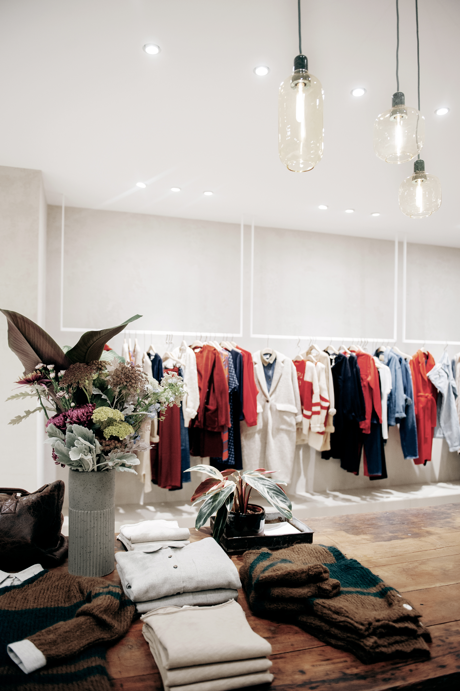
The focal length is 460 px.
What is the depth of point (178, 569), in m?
1.22
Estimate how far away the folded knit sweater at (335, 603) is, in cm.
109.2
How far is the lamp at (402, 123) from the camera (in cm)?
132.0
